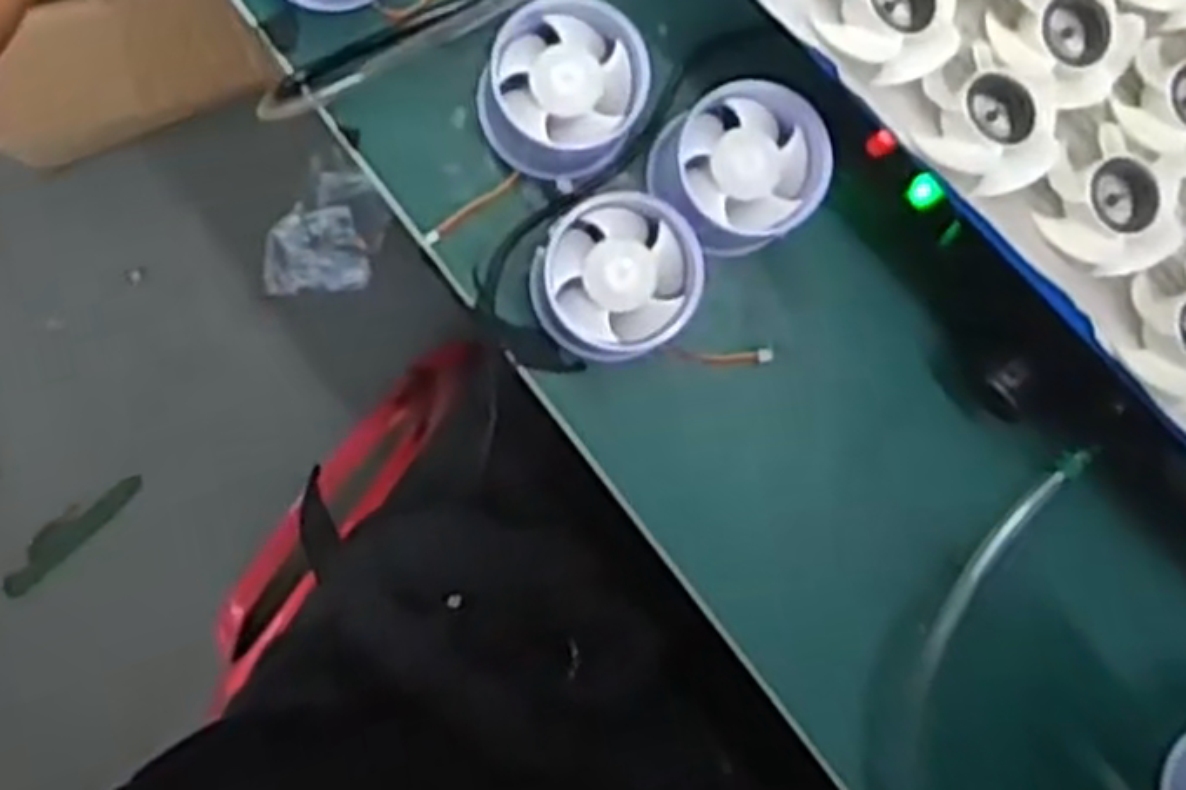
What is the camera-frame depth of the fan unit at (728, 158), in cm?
44.3
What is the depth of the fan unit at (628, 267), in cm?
43.6
